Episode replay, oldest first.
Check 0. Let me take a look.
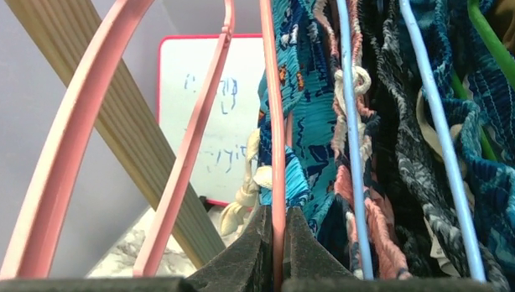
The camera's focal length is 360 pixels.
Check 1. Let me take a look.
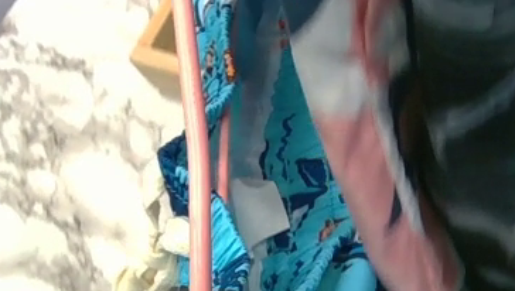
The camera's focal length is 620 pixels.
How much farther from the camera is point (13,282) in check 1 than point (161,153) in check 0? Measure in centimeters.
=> 17.6cm.
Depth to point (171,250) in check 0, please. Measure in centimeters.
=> 66.7cm.
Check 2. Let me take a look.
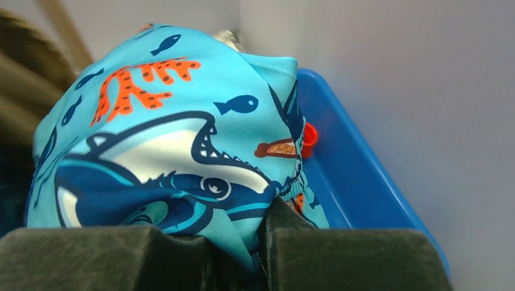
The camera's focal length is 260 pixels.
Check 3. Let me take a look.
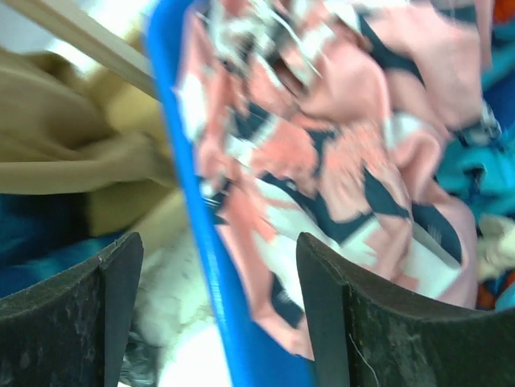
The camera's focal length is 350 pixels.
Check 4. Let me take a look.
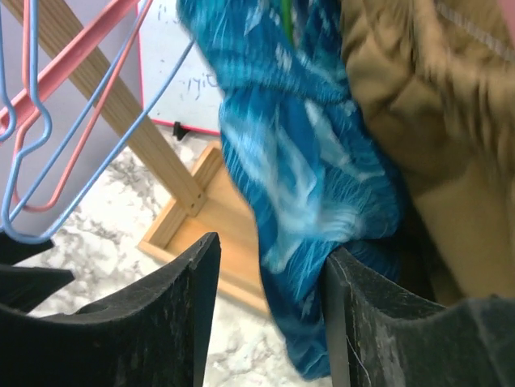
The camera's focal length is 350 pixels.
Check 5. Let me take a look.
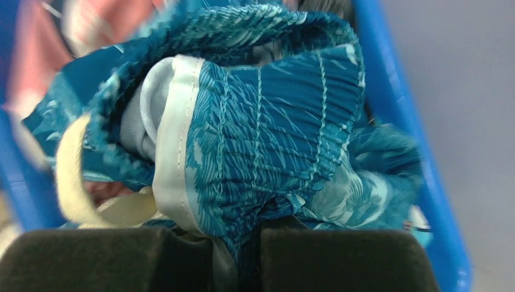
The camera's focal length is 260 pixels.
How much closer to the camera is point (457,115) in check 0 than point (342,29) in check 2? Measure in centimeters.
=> 19.9cm.
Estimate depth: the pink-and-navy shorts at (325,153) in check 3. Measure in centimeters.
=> 23.3cm.
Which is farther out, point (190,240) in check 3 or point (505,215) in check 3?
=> Point (190,240) in check 3.
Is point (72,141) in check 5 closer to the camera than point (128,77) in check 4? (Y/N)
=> Y.
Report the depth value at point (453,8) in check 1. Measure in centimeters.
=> 12.9cm.
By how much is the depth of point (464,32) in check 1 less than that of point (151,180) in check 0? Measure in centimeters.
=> 21.6cm.
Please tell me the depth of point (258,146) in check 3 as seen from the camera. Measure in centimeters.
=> 25.1cm.
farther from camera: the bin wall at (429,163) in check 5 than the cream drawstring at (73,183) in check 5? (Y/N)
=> Y.
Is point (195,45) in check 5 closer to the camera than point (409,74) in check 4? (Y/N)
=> Y.
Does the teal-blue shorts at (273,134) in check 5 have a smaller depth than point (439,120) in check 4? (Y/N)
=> Y.
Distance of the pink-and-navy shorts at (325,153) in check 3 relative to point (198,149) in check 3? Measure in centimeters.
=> 9.2cm.
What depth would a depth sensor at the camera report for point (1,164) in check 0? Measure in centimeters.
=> 56.4cm.
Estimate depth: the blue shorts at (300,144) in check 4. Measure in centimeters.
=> 12.6cm.
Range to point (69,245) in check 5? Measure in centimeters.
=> 3.3cm.
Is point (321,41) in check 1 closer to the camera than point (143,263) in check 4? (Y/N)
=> Y.
